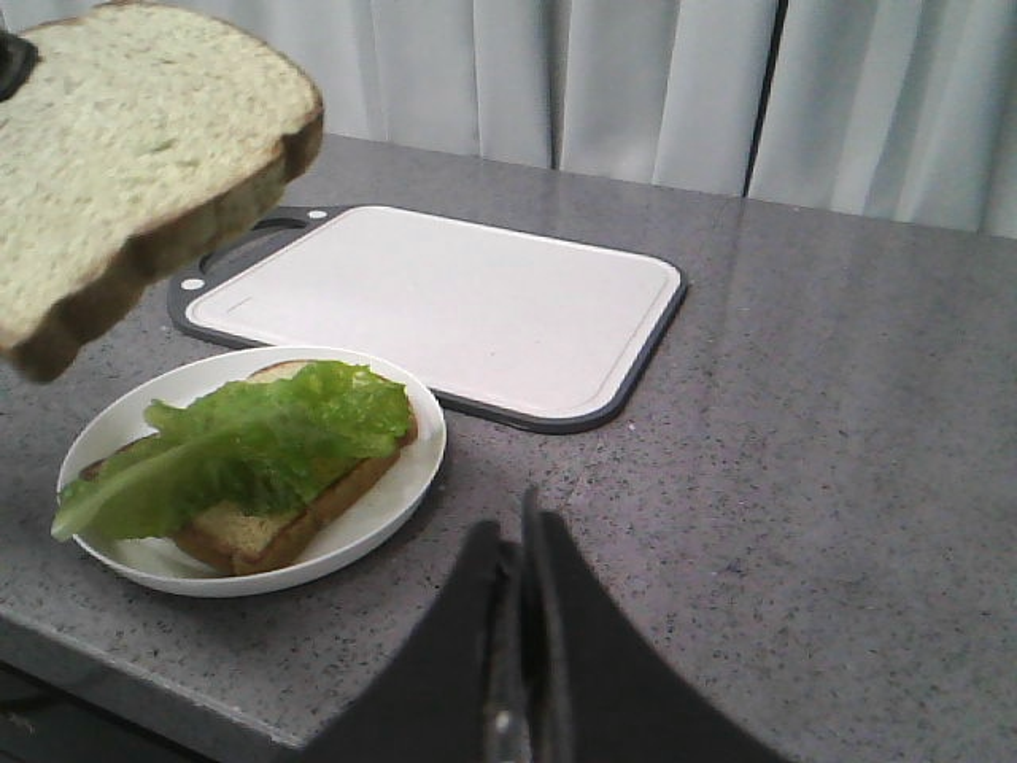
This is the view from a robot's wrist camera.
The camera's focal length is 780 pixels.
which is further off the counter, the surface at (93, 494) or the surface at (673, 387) the surface at (93, 494)
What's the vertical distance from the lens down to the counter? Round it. approximately 27 cm
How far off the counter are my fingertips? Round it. approximately 18 cm
